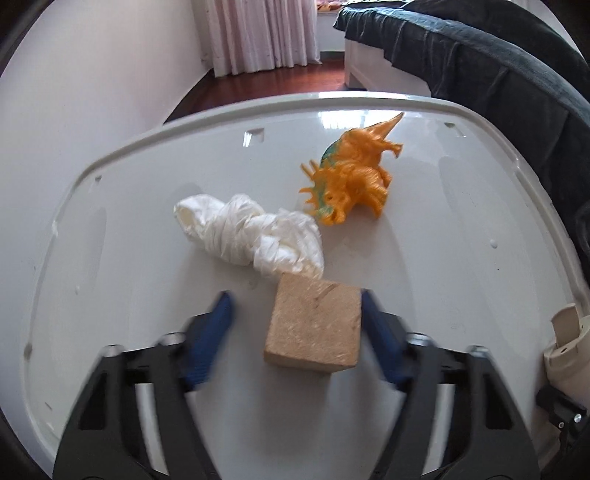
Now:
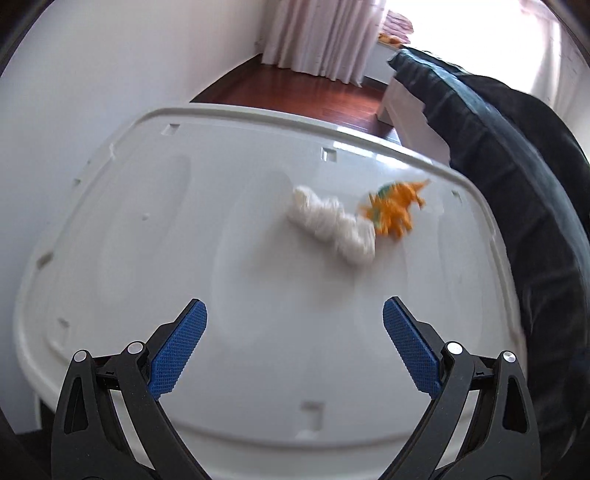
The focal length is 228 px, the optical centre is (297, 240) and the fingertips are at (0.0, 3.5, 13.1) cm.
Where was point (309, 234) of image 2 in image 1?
[223, 261]
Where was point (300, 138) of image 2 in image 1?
[218, 132]
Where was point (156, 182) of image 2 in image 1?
[82, 245]
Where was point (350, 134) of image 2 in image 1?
[279, 102]
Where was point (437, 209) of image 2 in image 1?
[432, 153]
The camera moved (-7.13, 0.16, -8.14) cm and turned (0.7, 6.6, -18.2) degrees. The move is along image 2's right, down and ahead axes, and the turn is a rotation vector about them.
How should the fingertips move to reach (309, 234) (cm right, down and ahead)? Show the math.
Match in image 1: (223, 261)
Lens distortion: small
Corrected for the turn = (223, 261) rotated by (-0.7, -6.6, 18.2) degrees = (190, 235)
Parallax in x = 190 - 309 = -119 px
Pixels from centre = 190 - 297 = -107 px
Depth = (focal length * move right - pixels from centre * move ahead) / parallax = (228 * (-7.13) - (-107) * (-8.14)) / (-119) = (-1625.64 - 870.98) / (-119) = -2496.62 / (-119) = 21.0 cm
Right of the camera = (x - centre x) * depth / focal length = (309 - 297) * 21.0 / 228 = 1.1 cm
Down from the camera = (y - centre y) * depth / focal length = (234 - 240) * 21.0 / 228 = -0.6 cm
From the fingertips = (right, down, depth) - fingertips = (1.1, -0.6, 21.0) - (0.0, 3.5, 13.1) = (1.1, -4.1, 7.9) cm
Between the fingers? no
